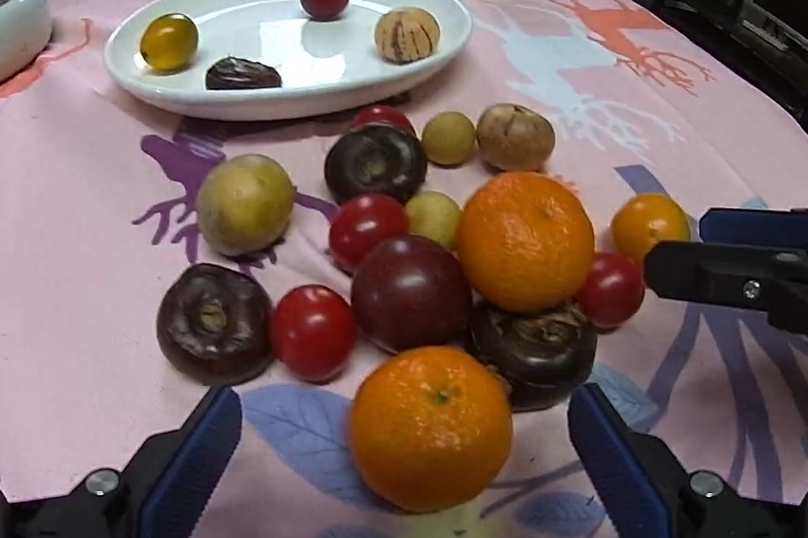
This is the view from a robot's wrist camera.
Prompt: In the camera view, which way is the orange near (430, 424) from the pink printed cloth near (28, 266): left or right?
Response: right

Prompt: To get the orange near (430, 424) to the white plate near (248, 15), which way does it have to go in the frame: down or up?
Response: up

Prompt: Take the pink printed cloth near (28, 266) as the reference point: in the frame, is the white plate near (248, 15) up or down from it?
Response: up

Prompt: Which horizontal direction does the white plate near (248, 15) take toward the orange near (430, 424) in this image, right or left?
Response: right

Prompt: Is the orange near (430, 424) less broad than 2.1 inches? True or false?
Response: true

